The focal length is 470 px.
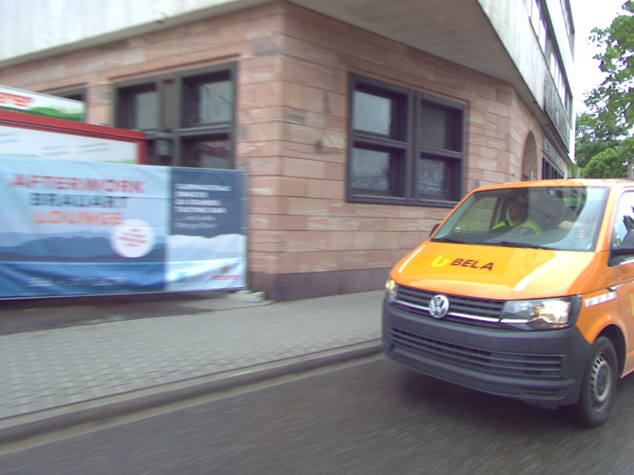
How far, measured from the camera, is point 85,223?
22.1 feet

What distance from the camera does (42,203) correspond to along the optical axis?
6526 mm

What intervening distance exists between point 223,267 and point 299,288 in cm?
122

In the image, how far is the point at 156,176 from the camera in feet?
23.0

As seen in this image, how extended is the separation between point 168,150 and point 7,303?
3331mm

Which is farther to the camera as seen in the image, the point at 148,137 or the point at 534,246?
the point at 148,137

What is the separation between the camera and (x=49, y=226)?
656cm

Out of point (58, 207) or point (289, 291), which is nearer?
point (58, 207)

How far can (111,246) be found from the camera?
22.5 feet

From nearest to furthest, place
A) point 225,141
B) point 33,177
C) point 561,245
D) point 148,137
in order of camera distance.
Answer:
point 561,245 < point 33,177 < point 225,141 < point 148,137

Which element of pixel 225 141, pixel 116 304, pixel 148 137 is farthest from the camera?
pixel 148 137

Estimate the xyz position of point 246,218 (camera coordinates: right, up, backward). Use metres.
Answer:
(-1.10, 0.29, -7.53)

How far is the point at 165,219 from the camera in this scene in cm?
711

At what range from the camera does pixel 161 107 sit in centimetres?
869

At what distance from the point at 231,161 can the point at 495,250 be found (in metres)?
5.04

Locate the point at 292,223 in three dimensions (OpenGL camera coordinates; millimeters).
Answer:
(-372, 218, -7459)

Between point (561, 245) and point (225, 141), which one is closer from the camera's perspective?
point (561, 245)

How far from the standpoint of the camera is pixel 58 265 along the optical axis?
6.59 meters

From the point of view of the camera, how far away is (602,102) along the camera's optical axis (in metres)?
20.3

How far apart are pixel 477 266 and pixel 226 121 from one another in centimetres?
568

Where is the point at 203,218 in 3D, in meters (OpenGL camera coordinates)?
(-1.71, 0.28, -7.27)

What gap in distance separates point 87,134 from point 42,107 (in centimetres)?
127

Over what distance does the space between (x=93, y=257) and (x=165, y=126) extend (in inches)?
114
